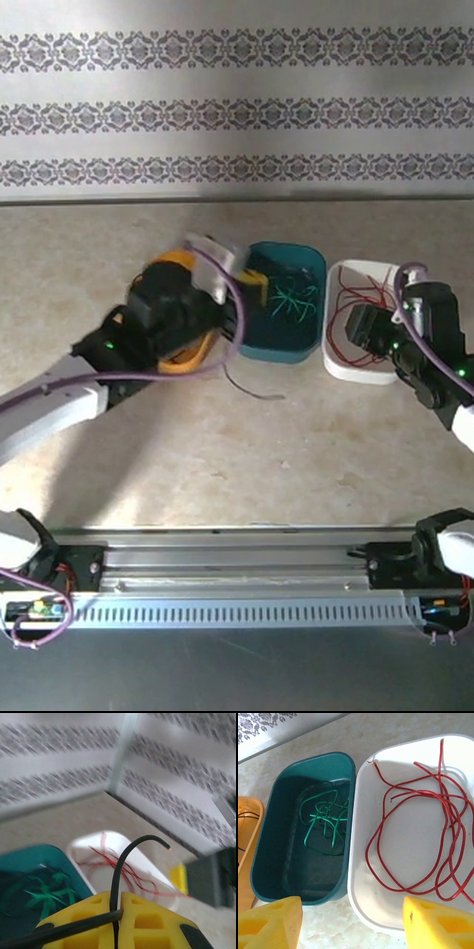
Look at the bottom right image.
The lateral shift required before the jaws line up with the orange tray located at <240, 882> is 7 inches left.
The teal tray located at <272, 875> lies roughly 11 inches from the fingertips.
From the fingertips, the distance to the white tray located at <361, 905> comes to 5 inches.
